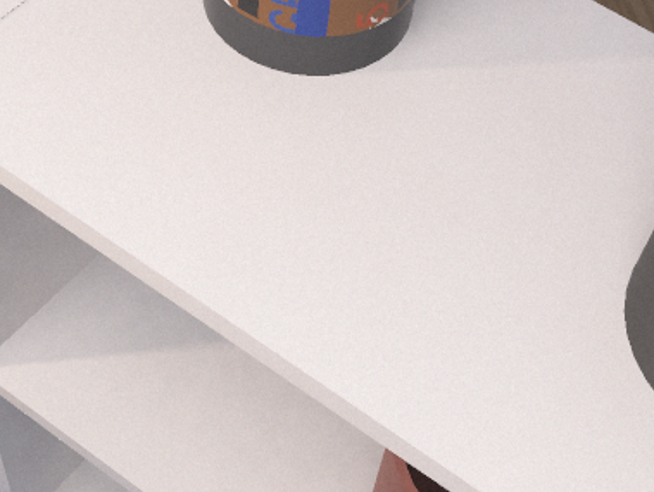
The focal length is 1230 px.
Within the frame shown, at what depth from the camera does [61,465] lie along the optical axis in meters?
0.556

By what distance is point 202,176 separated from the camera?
0.320 metres

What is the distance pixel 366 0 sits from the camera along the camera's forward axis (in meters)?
0.327

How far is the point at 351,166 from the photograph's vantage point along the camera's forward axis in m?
0.327

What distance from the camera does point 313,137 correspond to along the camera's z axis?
1.088 feet

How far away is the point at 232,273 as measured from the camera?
0.303 meters

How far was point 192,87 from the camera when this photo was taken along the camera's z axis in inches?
13.31
